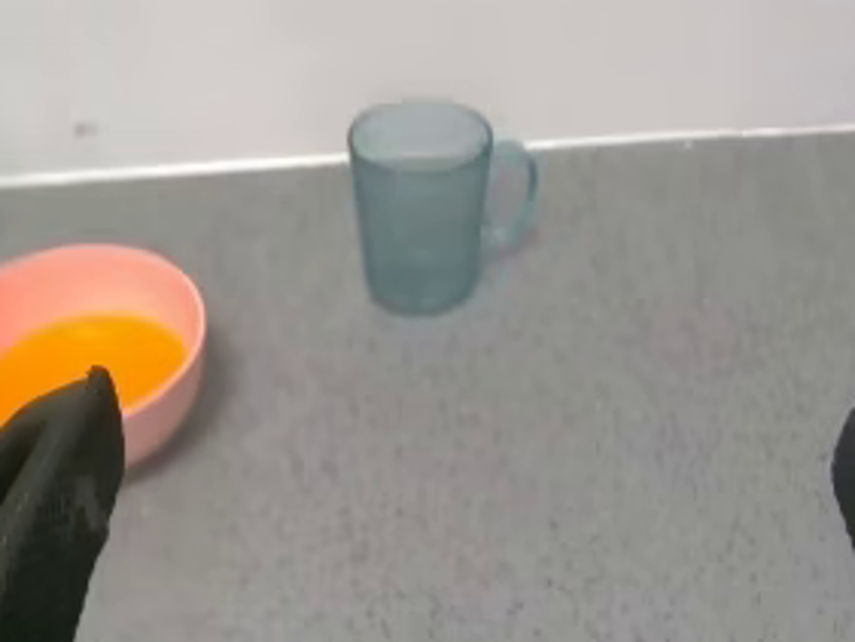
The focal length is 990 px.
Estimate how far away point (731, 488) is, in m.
0.53
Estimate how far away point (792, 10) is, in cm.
69.7
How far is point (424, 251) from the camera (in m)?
0.59
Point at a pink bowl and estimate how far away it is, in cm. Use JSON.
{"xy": [86, 278], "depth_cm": 57.3}
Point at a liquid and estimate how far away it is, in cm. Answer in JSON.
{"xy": [135, 348], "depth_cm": 57.0}
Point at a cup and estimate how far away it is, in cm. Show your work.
Location: (406, 181)
Edges: (436, 100), (459, 303)
Size in pixels = sqrt((459 - 436)^2 + (303 - 100)^2) = 204 px
Actual size ≈ 12.5 cm
Distance from the camera = focal length * actual size / size in pixels = 990 * 12.5 / 204 = 60.7 cm
